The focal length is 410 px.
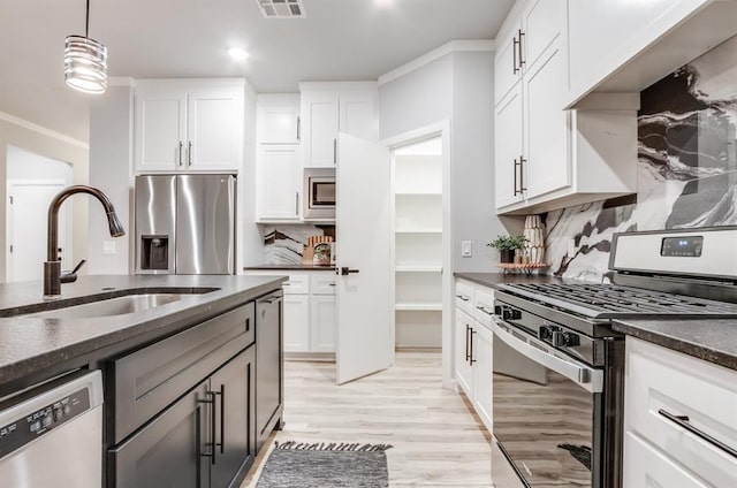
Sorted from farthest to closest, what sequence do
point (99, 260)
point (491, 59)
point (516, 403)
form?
point (99, 260) > point (491, 59) > point (516, 403)

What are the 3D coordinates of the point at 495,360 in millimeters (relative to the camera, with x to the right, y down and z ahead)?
(568, 522, 1841)

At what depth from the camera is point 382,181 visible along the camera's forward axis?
3578 mm

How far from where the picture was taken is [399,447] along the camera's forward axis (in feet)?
7.39

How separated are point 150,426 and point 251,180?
3.29 m

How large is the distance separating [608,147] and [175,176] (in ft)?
11.1

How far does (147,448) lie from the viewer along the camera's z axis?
1.00 meters

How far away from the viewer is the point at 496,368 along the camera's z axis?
1816 millimetres

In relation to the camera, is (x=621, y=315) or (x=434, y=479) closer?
(x=621, y=315)

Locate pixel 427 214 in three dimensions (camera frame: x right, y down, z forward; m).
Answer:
(0.63, -0.31, 4.36)

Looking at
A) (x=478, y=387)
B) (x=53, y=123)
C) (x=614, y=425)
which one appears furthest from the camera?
(x=53, y=123)

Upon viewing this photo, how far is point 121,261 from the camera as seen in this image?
3.82 m

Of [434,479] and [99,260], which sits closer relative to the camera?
[434,479]

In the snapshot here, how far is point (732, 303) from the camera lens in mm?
1229

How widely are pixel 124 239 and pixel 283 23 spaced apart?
241 cm

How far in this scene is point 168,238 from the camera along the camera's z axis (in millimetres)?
3705

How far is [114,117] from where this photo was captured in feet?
12.6

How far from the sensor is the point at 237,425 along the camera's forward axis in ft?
5.43

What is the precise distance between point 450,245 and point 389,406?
1.24m

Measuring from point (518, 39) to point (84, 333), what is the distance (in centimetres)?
270

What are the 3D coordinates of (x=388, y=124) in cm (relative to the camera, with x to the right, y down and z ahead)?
(18, -107, 370)

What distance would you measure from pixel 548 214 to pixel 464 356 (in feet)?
3.70

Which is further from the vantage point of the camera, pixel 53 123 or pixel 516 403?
pixel 53 123
